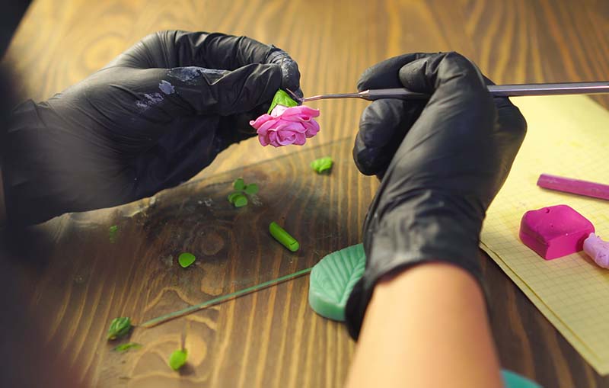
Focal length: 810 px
Not the length, the width: how wide is the black nitrile glove at (x=430, y=167)?

about 7.7 centimetres

Let me know the length of the pink clay block at (x=554, y=231).

about 4.2 centimetres

What's the distance to the black nitrile glove at (x=430, y=167) from the camera position?

about 40.4 centimetres

